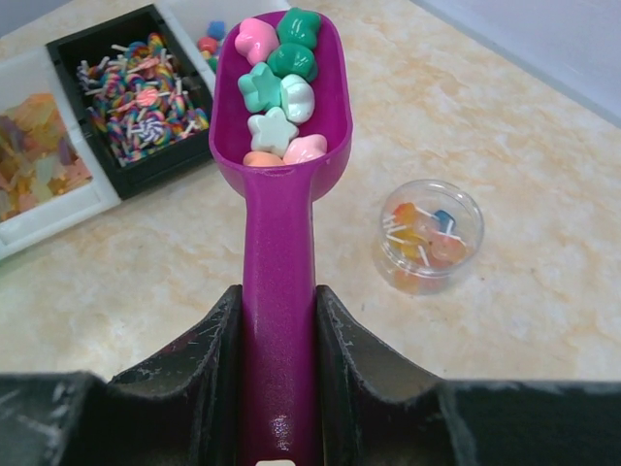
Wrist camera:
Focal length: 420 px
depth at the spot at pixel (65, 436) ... 1.2 inches
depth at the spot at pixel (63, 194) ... 14.8 inches
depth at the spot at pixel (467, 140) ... 17.8 inches
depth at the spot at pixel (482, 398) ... 1.3 inches
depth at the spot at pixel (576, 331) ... 14.2 inches
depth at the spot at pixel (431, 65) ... 19.8 inches
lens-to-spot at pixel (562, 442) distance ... 1.2 inches
